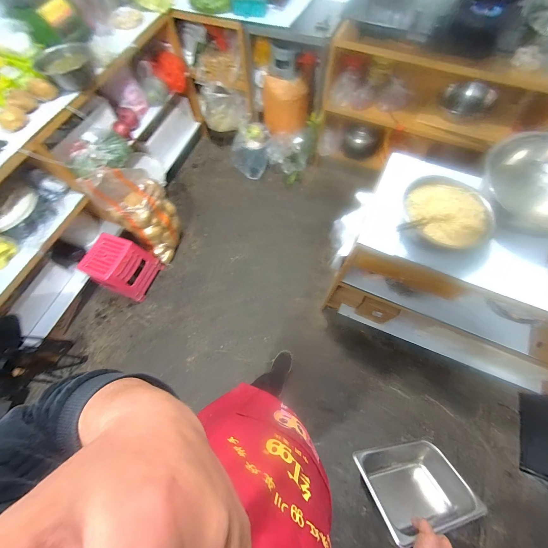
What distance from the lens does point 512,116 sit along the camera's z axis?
1278mm

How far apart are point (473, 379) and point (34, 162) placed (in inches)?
92.95

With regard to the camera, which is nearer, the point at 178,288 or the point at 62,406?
the point at 62,406

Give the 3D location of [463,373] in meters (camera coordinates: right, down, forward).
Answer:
(1.001, 0.525, 1.280)

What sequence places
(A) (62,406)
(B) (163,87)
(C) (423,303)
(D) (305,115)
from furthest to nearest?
(D) (305,115) → (B) (163,87) → (C) (423,303) → (A) (62,406)

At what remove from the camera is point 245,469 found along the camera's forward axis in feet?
1.07

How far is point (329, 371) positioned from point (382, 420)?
34.3 centimetres

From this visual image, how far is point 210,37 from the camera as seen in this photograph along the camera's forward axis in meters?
1.67

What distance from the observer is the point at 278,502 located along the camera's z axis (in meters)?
0.31

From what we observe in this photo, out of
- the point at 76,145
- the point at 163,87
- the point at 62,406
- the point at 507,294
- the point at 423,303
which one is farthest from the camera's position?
the point at 163,87

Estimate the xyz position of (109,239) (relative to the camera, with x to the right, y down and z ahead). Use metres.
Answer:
(-0.932, -0.198, 1.372)

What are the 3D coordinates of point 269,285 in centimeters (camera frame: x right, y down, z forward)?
(-2.9, 7.3, 153.5)

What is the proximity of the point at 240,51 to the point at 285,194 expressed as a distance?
886 mm

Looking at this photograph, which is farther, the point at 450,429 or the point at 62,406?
the point at 450,429

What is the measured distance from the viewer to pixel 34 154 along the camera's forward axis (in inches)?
41.64

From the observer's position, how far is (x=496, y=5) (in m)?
1.01

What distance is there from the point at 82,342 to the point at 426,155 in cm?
244.7

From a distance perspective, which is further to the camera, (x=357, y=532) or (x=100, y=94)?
(x=100, y=94)

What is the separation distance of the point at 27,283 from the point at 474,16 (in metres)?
2.37

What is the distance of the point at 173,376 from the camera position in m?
1.36

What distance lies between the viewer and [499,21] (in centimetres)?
103.8

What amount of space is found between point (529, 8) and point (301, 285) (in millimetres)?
1627

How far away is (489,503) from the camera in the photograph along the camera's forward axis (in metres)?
1.14
